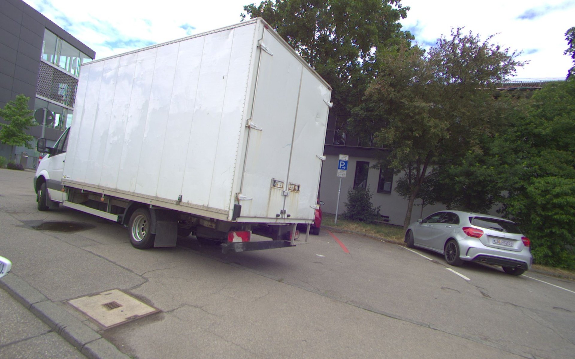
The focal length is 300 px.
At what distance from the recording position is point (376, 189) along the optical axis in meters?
18.1

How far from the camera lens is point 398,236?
41.0 ft

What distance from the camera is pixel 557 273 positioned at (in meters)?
9.55

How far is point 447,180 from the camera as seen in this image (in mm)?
10859

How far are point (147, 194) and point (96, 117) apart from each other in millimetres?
2381

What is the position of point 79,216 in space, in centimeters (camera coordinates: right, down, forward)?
(-523, 70, 737)

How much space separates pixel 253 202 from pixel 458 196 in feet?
36.9

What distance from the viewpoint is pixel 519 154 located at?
11.3m

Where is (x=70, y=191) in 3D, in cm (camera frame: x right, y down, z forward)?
(-475, 9, 642)

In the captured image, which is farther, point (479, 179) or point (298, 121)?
point (479, 179)

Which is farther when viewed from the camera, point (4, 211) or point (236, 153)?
point (4, 211)

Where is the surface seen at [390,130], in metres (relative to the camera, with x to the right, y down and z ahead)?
(3.65, -1.96, 10.60)

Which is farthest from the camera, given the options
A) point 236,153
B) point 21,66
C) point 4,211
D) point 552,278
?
point 21,66

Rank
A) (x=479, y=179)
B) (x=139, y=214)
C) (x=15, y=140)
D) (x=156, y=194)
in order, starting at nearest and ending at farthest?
(x=156, y=194) → (x=139, y=214) → (x=479, y=179) → (x=15, y=140)

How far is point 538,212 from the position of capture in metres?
10.4

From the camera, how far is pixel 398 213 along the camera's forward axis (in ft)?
57.4

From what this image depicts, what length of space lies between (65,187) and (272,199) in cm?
494

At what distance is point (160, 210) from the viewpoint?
4.85 meters

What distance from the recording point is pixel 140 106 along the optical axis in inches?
199

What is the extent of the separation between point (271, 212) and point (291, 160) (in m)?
0.89

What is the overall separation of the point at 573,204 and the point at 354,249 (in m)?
7.18

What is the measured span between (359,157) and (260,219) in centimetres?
1541

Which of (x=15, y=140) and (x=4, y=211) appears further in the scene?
(x=15, y=140)
